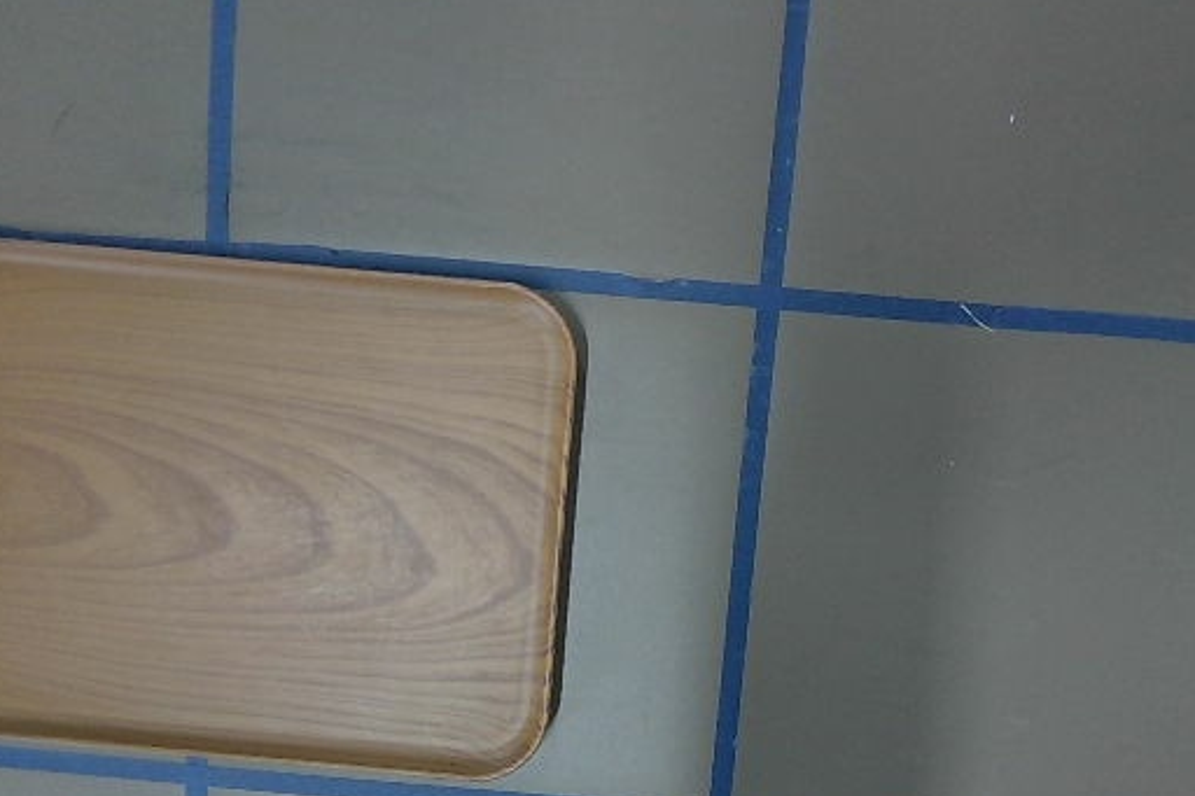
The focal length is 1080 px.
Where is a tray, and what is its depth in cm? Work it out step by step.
Pixel: (236, 505)
Endpoints: (210, 755), (253, 262)
Apparent size = √((253 − 210)² + (755 − 262)²) = 495 px
Physical size ≈ 22.7 cm
Distance = focal length × physical size / apparent size = 1080 × 22.7 / 495 = 49.5 cm
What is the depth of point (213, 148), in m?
0.470
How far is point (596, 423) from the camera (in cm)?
48.2
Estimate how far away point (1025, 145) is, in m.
0.466
